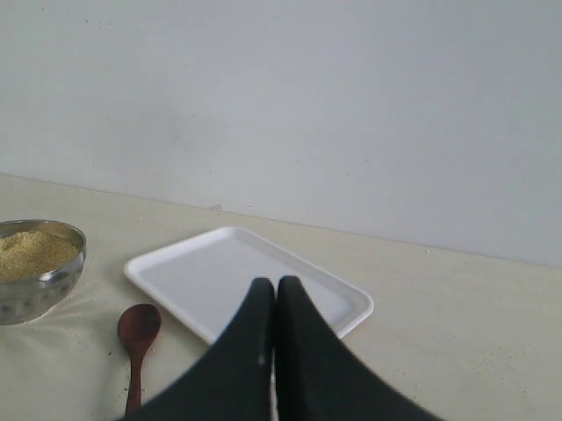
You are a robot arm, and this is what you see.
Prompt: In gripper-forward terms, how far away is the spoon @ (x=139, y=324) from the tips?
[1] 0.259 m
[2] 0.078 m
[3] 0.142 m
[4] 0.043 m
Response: [1] 0.259 m

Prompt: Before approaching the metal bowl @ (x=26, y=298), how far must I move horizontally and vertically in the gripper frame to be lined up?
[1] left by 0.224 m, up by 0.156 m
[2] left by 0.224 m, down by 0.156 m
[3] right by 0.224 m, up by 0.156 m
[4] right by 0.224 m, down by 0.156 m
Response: [2] left by 0.224 m, down by 0.156 m

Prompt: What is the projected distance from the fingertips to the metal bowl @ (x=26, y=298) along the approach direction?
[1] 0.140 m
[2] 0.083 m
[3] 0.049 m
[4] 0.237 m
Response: [4] 0.237 m

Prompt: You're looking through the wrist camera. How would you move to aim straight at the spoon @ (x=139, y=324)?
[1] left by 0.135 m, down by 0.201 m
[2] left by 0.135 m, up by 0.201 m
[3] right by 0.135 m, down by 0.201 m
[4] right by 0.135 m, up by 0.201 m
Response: [1] left by 0.135 m, down by 0.201 m

